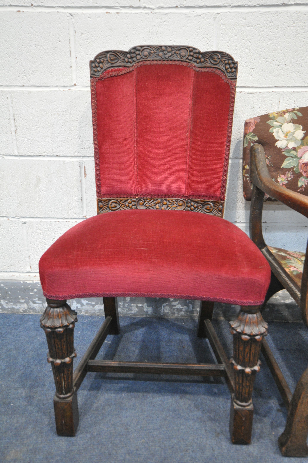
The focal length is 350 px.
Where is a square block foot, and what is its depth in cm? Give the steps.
Pixel: (241, 422)
Endpoints: (233, 394), (241, 444)
Span in pixels = √((241 − 233)² + (444 − 394)²) = 51 px
Actual span ≈ 12.4 cm
Distance from the camera = focal length × actual span / span in pixels = 350 × 12.4 / 51 = 85.1 cm
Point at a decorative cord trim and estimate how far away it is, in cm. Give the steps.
Pixel: (150, 294)
Endpoints: (44, 292), (263, 300)
Span in pixels = √((263 − 44)² + (300 − 292)²) = 219 px
Actual span ≈ 47.3 cm
Distance from the camera = focal length × actual span / span in pixels = 350 × 47.3 / 219 = 75.6 cm
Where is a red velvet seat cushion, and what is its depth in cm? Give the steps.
Pixel: (156, 259)
Endpoints: (41, 258), (267, 263)
Span in pixels = √((267 − 41)² + (263 − 258)²) = 226 px
Actual span ≈ 48.4 cm
Distance from the camera = focal length × actual span / span in pixels = 350 × 48.4 / 226 = 75.0 cm
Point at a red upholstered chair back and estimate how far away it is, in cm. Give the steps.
Pixel: (162, 126)
Endpoints: (154, 207), (170, 47)
Span in pixels = √((170 − 154)² + (207 − 47)²) = 161 px
Actual span ≈ 45.7 cm
Distance from the camera = focal length × actual span / span in pixels = 350 × 45.7 / 161 = 99.3 cm
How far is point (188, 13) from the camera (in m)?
1.111
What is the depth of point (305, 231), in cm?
132.8
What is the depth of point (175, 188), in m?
1.036
